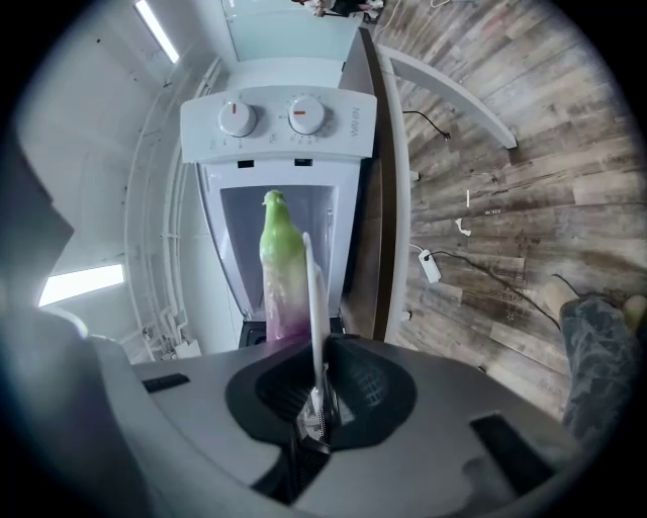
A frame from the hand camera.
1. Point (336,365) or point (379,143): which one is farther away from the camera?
Point (379,143)
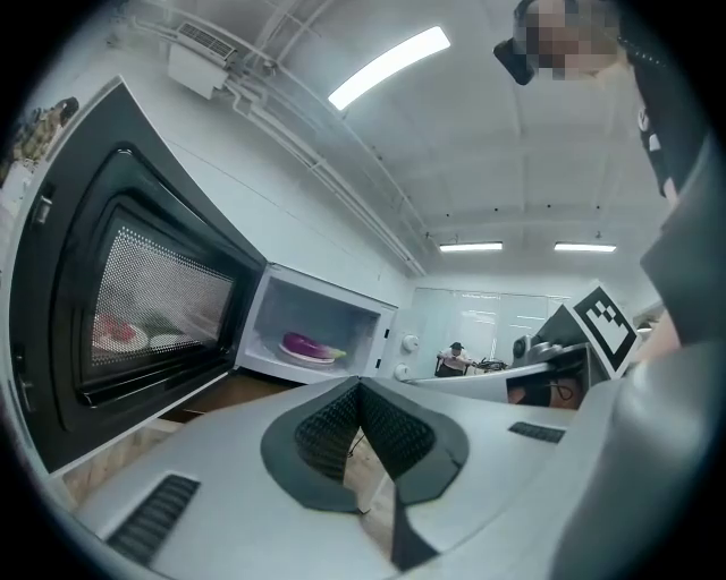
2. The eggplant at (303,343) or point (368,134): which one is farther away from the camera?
Point (368,134)
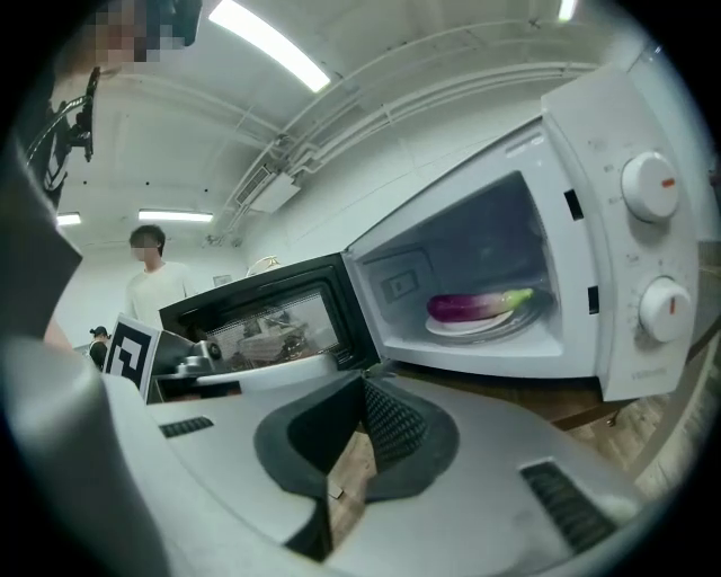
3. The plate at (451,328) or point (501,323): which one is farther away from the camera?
The plate at (451,328)
